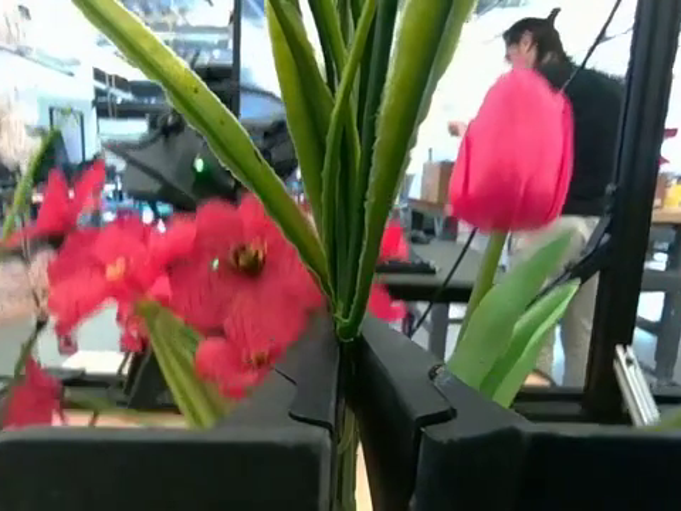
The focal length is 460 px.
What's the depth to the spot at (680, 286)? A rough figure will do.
That's 245 centimeters.
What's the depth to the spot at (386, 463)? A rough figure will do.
That's 8 centimeters.
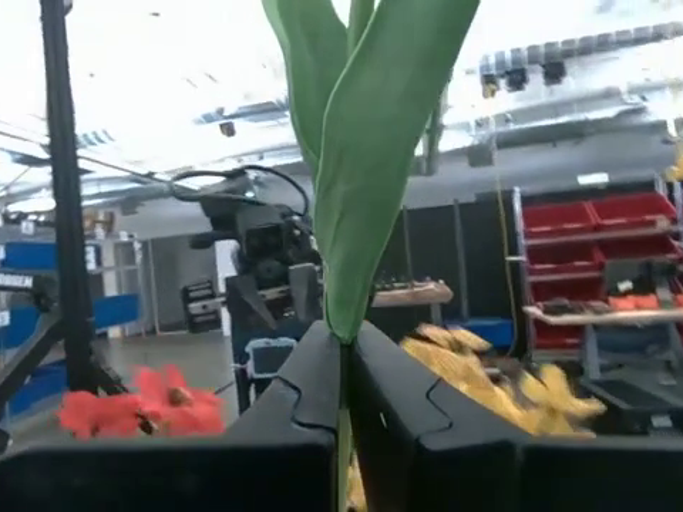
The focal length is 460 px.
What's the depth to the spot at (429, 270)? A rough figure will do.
That's 482 centimeters.
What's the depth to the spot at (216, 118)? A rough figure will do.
That's 469 centimeters.
